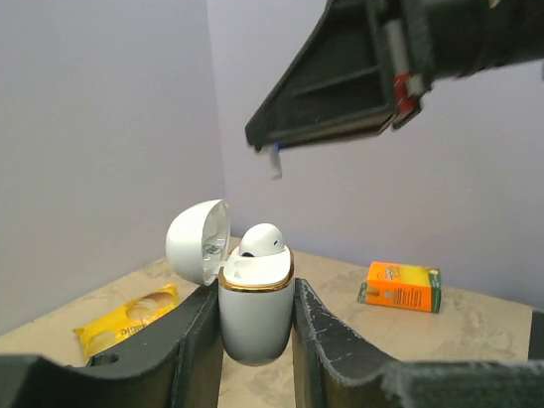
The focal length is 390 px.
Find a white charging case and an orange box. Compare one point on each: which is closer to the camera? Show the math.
White charging case: pixel (255, 284), depth ≈ 11.1 cm
Orange box: pixel (403, 286), depth ≈ 62.1 cm
Comparison: 11.1 < 62.1
Closer: white charging case
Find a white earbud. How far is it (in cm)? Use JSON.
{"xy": [261, 241], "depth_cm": 12.7}
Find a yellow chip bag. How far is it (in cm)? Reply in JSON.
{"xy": [122, 323], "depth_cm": 56.4}
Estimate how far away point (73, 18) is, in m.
0.63
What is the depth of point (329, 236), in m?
0.87
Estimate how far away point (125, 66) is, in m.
0.72
